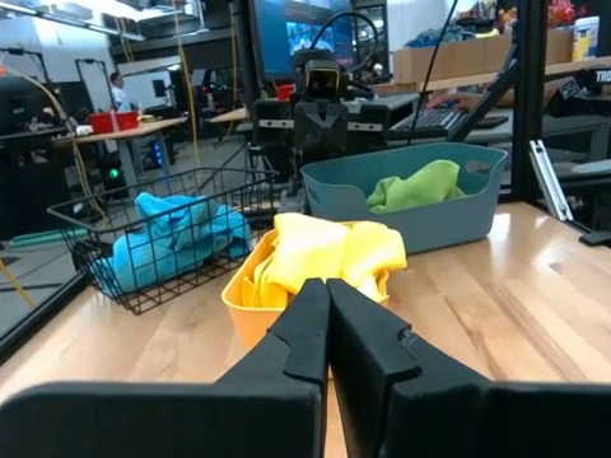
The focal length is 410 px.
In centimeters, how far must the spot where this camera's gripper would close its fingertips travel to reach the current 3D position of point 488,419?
7.5

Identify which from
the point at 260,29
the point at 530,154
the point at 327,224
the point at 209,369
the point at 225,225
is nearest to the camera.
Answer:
the point at 209,369

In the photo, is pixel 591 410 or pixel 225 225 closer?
pixel 591 410

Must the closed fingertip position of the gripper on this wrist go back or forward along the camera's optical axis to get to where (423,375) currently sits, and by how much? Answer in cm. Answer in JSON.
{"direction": "back", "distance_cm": 5.0}

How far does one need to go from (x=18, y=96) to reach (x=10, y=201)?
1.041m

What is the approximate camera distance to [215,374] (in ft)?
1.279

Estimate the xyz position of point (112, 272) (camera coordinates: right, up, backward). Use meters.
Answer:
(-0.261, -0.059, -0.544)

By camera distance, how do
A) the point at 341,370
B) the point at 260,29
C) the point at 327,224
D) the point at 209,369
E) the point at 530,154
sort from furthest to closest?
the point at 260,29, the point at 530,154, the point at 327,224, the point at 209,369, the point at 341,370

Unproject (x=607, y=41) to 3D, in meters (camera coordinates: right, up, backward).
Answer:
(1.733, 1.078, -2.430)

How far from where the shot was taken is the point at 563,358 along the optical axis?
0.358m

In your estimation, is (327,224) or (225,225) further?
(225,225)

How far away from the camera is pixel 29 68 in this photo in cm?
467.3

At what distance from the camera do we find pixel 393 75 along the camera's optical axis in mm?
2484

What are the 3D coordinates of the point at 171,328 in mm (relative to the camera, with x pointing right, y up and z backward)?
(-159, -118, -478)

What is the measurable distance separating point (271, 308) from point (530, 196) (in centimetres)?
57.4

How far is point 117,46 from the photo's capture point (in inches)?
191.05

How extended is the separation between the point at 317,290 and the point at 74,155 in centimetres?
493.4

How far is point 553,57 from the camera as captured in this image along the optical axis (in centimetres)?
223.8

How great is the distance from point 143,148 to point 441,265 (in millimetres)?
4864

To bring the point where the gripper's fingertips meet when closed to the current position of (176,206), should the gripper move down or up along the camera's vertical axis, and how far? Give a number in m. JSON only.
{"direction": "up", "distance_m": 0.049}

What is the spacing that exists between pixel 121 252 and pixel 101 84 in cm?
527.1

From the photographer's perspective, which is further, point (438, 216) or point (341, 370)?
point (438, 216)

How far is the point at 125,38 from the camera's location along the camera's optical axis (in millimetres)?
4823

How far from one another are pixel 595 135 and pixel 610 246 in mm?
2553

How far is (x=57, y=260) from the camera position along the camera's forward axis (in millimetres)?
3288

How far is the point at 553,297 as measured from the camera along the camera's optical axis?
0.449 metres

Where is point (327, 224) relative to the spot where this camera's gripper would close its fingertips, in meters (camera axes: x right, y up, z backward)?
(0.018, 0.025, -0.337)
